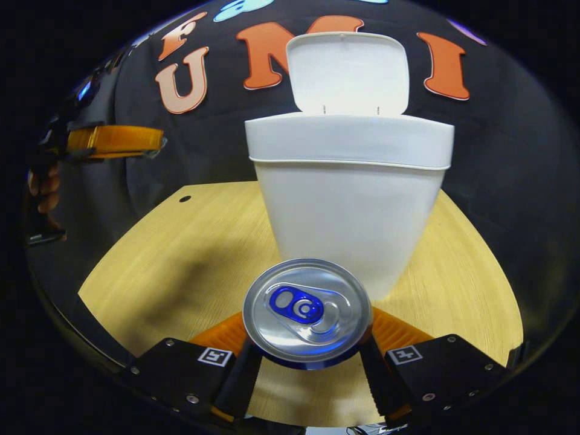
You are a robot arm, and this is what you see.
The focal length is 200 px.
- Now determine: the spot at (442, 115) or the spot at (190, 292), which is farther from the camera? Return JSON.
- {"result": "spot at (442, 115)"}
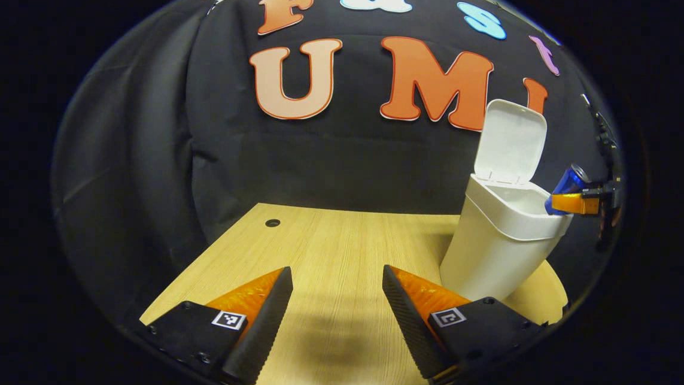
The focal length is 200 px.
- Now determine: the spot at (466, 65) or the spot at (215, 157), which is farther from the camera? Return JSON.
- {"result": "spot at (215, 157)"}
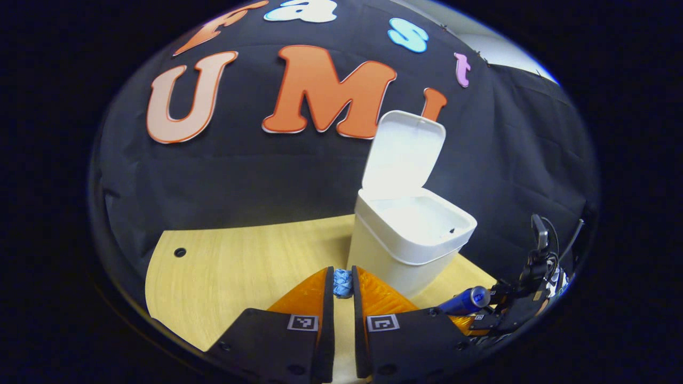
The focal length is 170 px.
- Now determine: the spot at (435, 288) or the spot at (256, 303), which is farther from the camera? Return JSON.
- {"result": "spot at (435, 288)"}
